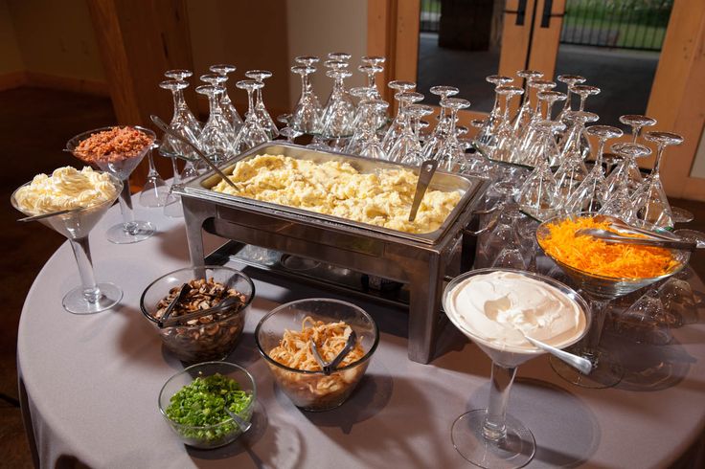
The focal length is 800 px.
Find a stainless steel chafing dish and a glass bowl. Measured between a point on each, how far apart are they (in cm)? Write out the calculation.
Stainless steel chafing dish: pixel (340, 234), depth ~ 130.8 cm
Glass bowl: pixel (600, 280), depth ~ 120.2 cm
Gap across the image ~ 39.7 cm
Depth gap = 130.8 - 120.2 = 10.6 cm
Distance = sqrt(gap across the image**2 + depth gap**2) = sqrt(39.7**2 + 10.6**2) = 41.1 cm
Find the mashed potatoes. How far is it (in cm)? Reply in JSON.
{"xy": [341, 191], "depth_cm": 147.2}
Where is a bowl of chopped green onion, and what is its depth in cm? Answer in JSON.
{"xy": [208, 403], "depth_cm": 116.8}
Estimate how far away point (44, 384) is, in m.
1.261
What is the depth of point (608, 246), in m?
1.270
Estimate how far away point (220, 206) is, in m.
1.405
